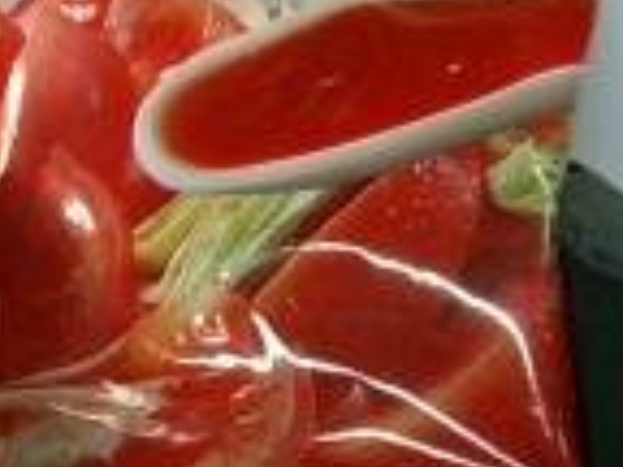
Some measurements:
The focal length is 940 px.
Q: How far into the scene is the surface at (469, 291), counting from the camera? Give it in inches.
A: 3.2 inches.
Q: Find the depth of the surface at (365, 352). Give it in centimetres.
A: 7.8 centimetres.
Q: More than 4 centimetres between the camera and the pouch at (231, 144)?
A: Yes.
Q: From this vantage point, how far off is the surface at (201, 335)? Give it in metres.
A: 0.079 metres.
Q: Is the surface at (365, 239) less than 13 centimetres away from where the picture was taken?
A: Yes.
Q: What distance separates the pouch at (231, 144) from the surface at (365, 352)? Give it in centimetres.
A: 2.2 centimetres.
